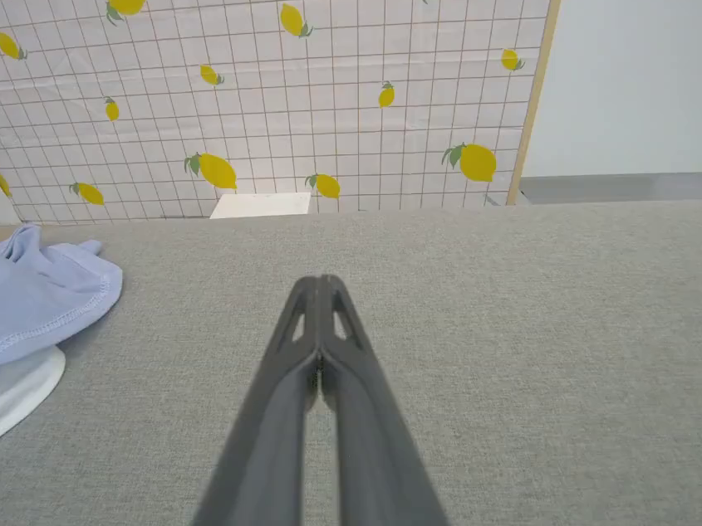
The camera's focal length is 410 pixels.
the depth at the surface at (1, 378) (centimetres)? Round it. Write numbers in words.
Twenty-three centimetres
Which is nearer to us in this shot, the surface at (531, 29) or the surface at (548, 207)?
The surface at (548, 207)
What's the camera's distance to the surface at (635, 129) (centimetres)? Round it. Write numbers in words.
One hundred two centimetres
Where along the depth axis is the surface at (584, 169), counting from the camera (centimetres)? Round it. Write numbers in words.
One hundred eight centimetres
